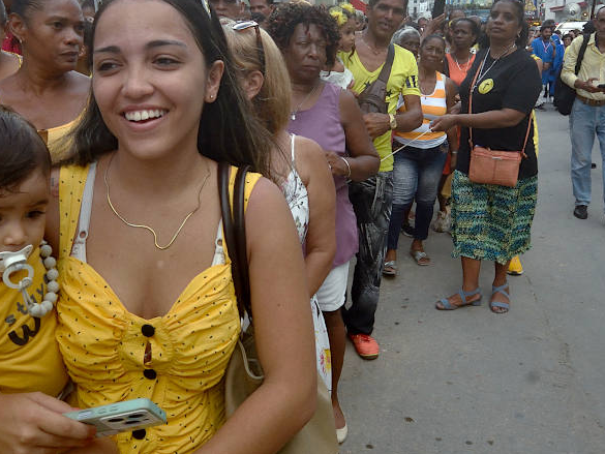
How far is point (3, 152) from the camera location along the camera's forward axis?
1325 mm

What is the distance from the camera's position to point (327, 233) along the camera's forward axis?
8.41 ft

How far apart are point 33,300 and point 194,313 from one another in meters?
0.34

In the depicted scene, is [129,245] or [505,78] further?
[505,78]

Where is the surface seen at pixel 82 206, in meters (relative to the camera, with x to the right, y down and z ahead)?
(-0.49, -0.05, 1.50)

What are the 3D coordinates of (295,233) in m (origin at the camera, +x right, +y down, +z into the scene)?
(-0.02, 0.01, 1.47)

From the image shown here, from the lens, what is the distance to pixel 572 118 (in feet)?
25.5

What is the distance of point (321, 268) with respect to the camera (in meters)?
2.57

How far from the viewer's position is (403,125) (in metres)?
4.89

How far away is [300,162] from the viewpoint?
2.47 meters

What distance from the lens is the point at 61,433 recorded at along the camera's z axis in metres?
1.24

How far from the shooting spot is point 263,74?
247cm

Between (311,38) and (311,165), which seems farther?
(311,38)

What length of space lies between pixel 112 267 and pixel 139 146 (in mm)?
278

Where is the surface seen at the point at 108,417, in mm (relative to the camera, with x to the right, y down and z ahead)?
(-352, 342, 1235)

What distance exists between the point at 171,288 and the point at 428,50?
515 cm

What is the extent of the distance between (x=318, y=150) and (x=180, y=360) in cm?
127

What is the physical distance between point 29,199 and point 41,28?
6.06 feet

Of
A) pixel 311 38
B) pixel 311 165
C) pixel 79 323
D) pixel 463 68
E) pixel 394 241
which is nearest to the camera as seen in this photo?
pixel 79 323

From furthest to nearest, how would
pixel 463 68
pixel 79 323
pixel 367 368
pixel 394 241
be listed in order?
1. pixel 463 68
2. pixel 394 241
3. pixel 367 368
4. pixel 79 323

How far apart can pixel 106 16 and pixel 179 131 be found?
0.97 feet

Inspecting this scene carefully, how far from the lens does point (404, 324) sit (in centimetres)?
503

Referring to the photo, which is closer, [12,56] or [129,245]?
[129,245]
